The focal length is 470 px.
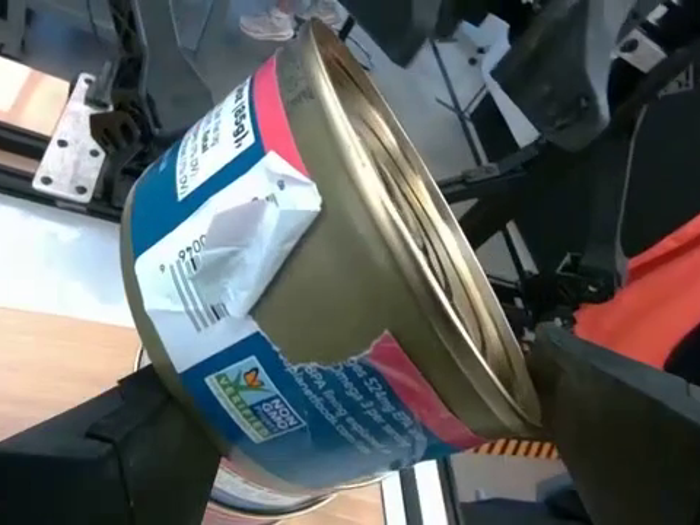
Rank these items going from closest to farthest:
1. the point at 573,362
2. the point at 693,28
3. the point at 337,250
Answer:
1. the point at 337,250
2. the point at 573,362
3. the point at 693,28

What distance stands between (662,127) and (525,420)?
81.97 inches

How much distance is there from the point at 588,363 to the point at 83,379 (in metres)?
0.246

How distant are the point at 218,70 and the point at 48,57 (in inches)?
24.55

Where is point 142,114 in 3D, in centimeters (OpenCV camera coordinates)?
(-17.3, -12.3, 38.8)

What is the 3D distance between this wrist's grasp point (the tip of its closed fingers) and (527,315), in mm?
685

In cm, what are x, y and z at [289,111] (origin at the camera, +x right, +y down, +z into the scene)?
(-0.9, -2.2, 6.9)

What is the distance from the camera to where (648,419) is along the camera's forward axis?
7.0cm

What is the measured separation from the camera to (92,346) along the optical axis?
255mm

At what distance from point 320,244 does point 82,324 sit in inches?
9.63

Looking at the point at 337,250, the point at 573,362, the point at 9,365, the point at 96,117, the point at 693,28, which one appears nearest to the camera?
the point at 337,250

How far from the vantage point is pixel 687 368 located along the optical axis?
0.690 meters

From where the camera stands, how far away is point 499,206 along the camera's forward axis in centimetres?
51.0

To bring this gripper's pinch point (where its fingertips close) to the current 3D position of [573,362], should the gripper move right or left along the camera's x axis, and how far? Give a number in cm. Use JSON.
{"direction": "right", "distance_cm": 3.4}

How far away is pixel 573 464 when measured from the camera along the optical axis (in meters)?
0.088

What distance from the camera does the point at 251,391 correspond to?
0.073m

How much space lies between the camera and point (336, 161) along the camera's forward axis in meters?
0.064

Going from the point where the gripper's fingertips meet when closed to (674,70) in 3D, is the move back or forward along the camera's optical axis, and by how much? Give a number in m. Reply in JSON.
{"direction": "forward", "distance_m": 0.080}

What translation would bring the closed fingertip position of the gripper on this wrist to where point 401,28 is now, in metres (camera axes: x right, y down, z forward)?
(0.005, -0.076, 0.004)

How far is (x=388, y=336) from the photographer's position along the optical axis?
6.5 cm

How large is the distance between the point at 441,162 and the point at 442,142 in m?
0.234

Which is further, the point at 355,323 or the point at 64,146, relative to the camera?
the point at 64,146

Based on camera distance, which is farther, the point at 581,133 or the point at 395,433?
the point at 581,133

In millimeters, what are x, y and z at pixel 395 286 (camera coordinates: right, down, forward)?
(6, 3, 62)

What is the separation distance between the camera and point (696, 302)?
1.725m

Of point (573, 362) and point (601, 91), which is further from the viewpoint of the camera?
point (601, 91)

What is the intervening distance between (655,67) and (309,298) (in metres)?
0.194
